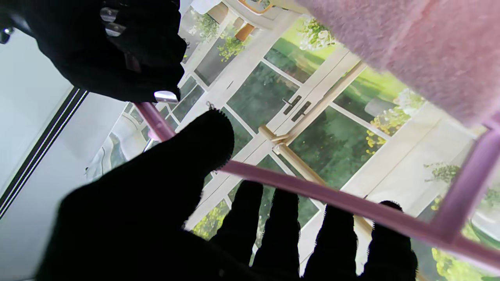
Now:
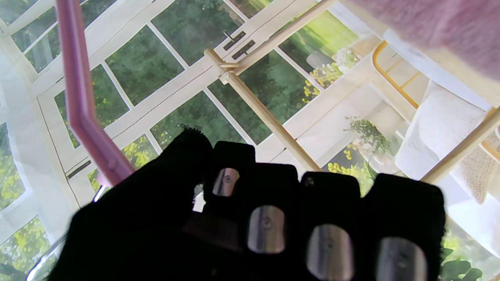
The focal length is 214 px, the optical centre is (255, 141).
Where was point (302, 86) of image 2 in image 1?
[364, 136]
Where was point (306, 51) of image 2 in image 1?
[363, 101]
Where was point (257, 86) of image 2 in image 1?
[317, 143]
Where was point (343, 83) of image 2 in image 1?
[413, 126]
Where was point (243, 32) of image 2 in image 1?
[299, 96]
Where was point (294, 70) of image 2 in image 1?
[353, 122]
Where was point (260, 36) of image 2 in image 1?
[315, 96]
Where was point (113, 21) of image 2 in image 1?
[201, 108]
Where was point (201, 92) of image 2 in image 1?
[266, 154]
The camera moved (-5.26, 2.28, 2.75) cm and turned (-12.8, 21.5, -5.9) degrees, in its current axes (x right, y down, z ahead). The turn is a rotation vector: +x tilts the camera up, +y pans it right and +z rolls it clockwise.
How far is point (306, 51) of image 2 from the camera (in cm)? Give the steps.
Match in image 1: (363, 101)
Lens distortion: small
Corrected for the turn = (363, 101) rotated by (12.8, -21.5, 5.9) degrees = (284, 63)
Disparity in x = 284 − 306 = -22 px
Pixels from centre = 284 − 255 = 29 px
Depth = (focal length × move right − pixels from centre × move ahead) / disparity = (214 × (-5.26) − 29 × 2.75) / (-22) = (-1125.64 − 79.75) / (-22) = -1205.39 / (-22) = 54.8 cm
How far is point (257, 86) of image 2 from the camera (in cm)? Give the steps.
Match in image 1: (317, 143)
Lens distortion: small
Corrected for the turn = (317, 143) rotated by (12.8, -21.5, 5.9) degrees = (237, 97)
Disparity in x = 237 − 257 = -20 px
Pixels from centre = 237 − 255 = -18 px
Depth = (focal length × move right − pixels from centre × move ahead) / disparity = (214 × (-5.26) − (-18) × 2.75) / (-20) = (-1125.64 − (-49.5)) / (-20) = -1076.14 / (-20) = 53.8 cm
